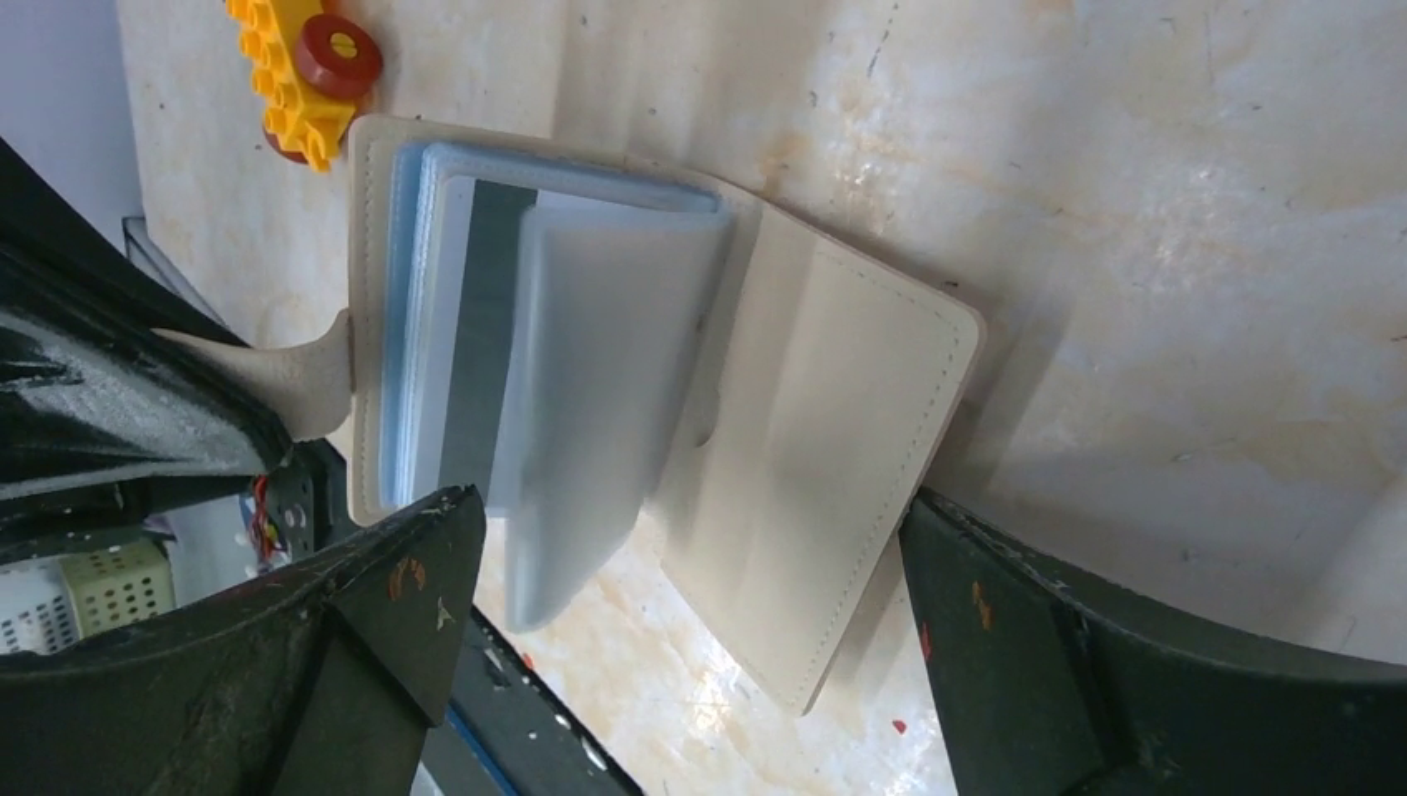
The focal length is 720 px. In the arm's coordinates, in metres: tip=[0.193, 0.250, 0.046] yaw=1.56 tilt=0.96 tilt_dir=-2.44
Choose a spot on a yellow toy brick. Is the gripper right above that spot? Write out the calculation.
Yellow toy brick: at (314, 53)
Where the gripper would land: (762, 475)
Gap right in the picture ≈ -0.184 m
Gap up in the picture ≈ 0.119 m
Picture right, in the arm's axes = (cos(yaw), sin(yaw)) = (cos(1.56), sin(1.56)) = (0.011, 1.000)
Picture up, in the arm's axes = (-sin(yaw), cos(yaw)) = (-1.000, 0.011)
Move = gap right · picture right + gap up · picture up = -0.184 · (0.011, 1.000) + 0.119 · (-1.000, 0.011) = (-0.121, -0.183) m
New position = tip + move = (0.193, 0.250) + (-0.121, -0.183) = (0.072, 0.067) m
Distance to move = √((-0.121)² + (-0.183)²) = 0.219 m
Lined up (within 0.02 m)? 0.219 ≥ 0.02, so no
